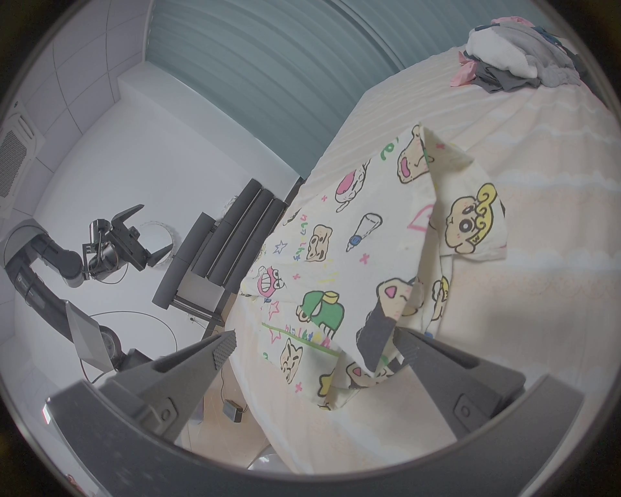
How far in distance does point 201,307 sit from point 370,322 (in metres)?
2.121

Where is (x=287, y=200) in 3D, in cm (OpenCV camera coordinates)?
(-28.1, -61.2, 208.6)

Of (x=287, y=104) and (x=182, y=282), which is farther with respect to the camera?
(x=182, y=282)

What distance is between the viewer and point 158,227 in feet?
4.623

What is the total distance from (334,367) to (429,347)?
0.236 feet

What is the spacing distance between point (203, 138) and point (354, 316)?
2.201 m

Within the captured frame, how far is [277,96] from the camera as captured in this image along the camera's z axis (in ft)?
4.095

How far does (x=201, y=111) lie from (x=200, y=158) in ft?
1.902

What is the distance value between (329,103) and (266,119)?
0.719 meters

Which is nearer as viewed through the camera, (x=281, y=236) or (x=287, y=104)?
(x=281, y=236)

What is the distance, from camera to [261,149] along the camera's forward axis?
1819mm

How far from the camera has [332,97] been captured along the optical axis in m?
1.126

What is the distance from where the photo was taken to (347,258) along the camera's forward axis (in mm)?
128

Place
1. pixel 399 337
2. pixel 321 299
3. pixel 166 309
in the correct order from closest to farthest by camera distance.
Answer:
pixel 399 337
pixel 321 299
pixel 166 309

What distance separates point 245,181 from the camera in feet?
5.900

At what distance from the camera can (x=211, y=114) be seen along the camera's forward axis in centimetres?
142.4

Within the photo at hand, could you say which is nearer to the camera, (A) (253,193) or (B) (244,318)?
(B) (244,318)

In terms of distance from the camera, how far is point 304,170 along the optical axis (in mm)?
2076

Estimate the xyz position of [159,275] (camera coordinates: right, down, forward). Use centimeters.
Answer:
(-159.9, 28.6, 139.5)

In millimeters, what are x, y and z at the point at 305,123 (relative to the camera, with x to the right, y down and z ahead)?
(-40, -1268, 1456)

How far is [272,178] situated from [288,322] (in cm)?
205.3

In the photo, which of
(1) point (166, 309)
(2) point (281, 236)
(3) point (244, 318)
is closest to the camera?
(2) point (281, 236)

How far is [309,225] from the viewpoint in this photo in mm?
201
